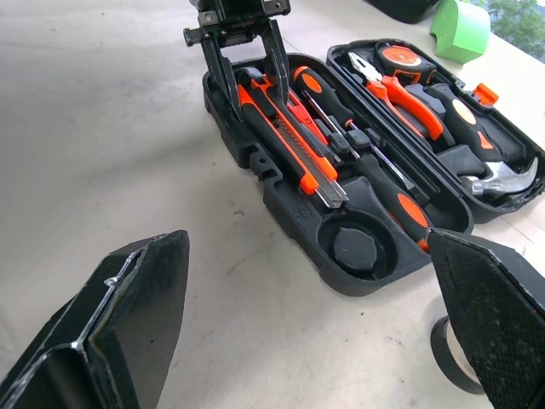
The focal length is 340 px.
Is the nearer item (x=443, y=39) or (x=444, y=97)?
(x=444, y=97)

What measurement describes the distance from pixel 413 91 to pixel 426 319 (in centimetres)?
23.7

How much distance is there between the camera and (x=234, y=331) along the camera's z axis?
207mm

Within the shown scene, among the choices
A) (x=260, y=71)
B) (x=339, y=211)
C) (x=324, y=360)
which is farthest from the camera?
(x=260, y=71)

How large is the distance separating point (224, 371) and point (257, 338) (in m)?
0.027

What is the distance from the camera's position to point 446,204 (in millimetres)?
275

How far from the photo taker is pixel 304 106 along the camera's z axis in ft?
1.062

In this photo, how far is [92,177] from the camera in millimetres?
251

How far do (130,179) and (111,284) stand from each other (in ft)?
0.688

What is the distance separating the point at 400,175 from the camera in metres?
0.287

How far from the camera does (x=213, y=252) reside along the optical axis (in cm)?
23.4

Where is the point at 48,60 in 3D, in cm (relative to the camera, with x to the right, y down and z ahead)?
(-21.0, -13.8, 31.7)

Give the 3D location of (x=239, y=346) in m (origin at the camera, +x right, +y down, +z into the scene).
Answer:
(-0.018, 0.085, 0.203)

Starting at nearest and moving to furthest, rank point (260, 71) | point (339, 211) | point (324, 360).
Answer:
1. point (324, 360)
2. point (339, 211)
3. point (260, 71)

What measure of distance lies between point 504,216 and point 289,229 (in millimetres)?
200

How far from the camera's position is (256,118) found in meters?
0.277

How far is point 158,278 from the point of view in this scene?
7.5 cm

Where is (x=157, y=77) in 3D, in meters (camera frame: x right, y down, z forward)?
(-0.109, -0.125, 0.327)

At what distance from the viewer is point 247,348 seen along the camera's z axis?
0.203 meters

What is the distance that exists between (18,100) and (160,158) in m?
0.137

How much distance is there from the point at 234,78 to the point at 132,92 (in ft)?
0.343

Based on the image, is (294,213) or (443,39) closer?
(294,213)

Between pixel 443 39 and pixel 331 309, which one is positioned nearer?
pixel 331 309
